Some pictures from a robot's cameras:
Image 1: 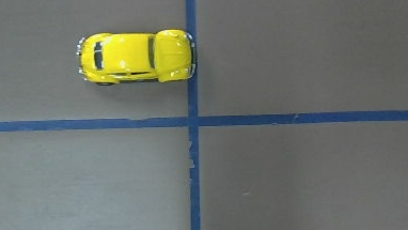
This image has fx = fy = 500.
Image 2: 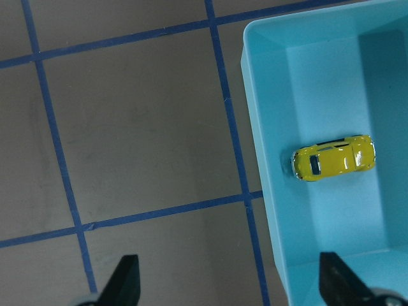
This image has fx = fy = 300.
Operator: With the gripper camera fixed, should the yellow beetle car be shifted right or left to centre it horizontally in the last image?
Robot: Left.
